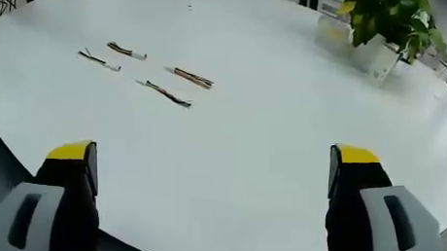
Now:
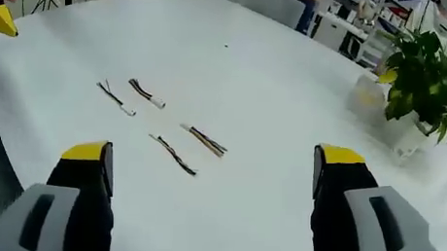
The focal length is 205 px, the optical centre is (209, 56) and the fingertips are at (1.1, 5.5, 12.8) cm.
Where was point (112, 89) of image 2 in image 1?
[93, 54]
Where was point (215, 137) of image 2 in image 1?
[199, 74]
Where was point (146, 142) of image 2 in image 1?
[135, 88]
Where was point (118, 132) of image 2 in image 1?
[105, 87]
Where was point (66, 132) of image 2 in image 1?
[58, 102]
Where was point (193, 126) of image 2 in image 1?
[176, 67]
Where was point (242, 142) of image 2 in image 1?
[225, 75]
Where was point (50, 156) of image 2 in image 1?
[46, 130]
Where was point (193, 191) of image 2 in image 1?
[191, 122]
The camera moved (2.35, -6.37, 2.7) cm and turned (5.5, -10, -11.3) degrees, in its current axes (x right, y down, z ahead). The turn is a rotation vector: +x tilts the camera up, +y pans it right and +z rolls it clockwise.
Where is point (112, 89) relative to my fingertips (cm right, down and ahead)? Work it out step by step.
Match in image 1: (93, 54)
Lens distortion: too large to triangulate
Estimated depth ~ 32.6 cm
Right of the camera ~ -17.0 cm
Down from the camera ~ 5.9 cm
From the fingertips = (right, down, depth) - fingertips = (-17.0, 5.9, 32.6) - (1.1, 5.5, 12.8) = (-18.1, 0.4, 19.8) cm
Between the fingers? no
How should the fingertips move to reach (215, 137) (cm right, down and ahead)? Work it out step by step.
Match in image 1: (199, 74)
Lens distortion: too large to triangulate
Estimated depth ~ 30.5 cm
Right of the camera ~ 0.9 cm
Down from the camera ~ 12.8 cm
From the fingertips = (right, down, depth) - fingertips = (0.9, 12.8, 30.5) - (1.1, 5.5, 12.8) = (-0.2, 7.3, 17.7) cm
Between the fingers? no
